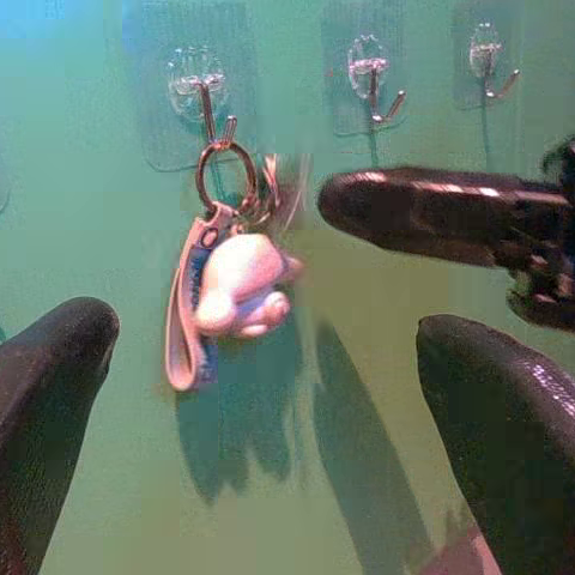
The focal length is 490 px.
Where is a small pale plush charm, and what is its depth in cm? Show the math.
Location: (243, 304)
Edge pixels: (232, 334), (264, 235)
Size in the image = sqrt((264 - 232)**2 + (334 - 235)**2) = 104 px
Physical size ~ 3.8 cm
Distance from the camera = focal length * physical size / size in the image = 490 * 3.8 / 104 = 17.9 cm
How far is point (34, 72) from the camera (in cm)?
14.4
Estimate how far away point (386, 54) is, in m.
0.215
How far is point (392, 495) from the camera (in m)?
0.276
